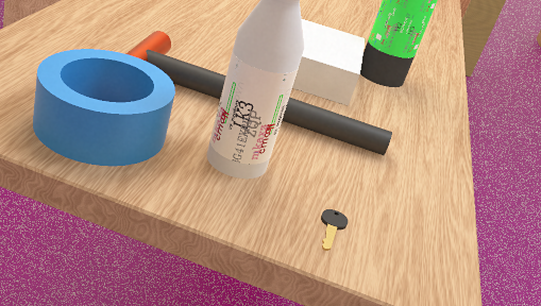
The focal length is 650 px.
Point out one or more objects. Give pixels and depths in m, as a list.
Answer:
- key (332, 224): 0.511 m

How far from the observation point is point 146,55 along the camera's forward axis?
0.64 meters

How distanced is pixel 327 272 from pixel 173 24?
43.2 centimetres

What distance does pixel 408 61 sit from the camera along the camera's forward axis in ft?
2.57

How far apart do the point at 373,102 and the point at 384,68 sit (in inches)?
2.45

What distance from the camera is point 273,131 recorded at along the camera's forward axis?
0.53m

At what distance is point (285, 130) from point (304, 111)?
0.03 meters

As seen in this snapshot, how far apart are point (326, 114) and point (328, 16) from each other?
0.38 metres

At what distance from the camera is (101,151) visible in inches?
19.44

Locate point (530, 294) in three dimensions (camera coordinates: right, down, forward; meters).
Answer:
(0.640, 0.349, 1.628)

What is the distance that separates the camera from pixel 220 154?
532mm

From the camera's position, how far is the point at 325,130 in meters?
0.63

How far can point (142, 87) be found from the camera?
555 millimetres

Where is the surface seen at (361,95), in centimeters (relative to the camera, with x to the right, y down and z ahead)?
(10.6, -6.7, 75.2)

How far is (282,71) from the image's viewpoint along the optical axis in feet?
1.61
